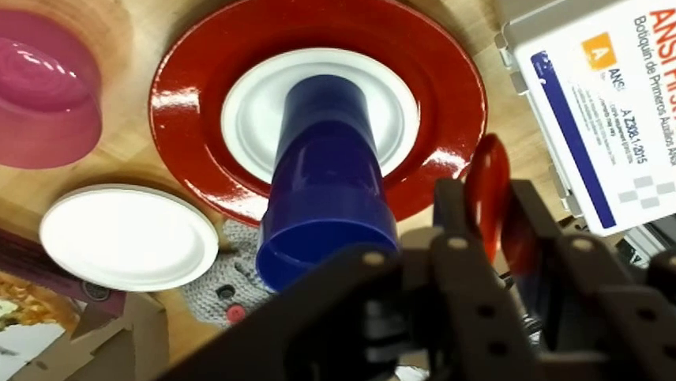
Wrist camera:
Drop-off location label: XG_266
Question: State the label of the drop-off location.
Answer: XG_266

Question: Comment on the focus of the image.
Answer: Slightly soft and blurry

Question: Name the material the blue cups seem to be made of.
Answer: Plastic

Question: Could you estimate how far the surface at (566, 187) is from the camera?
Answer: 0.466 m

Question: For the surface at (401, 281) and the point at (487, 177), which is farther from the camera?
Answer: The point at (487, 177)

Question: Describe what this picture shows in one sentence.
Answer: A dark gripper holds a shiny red object above a wooden surface with a red plate, white oval dishes, stacked blue cups, a pink dish, a grey knitted toy and a first aid kit.

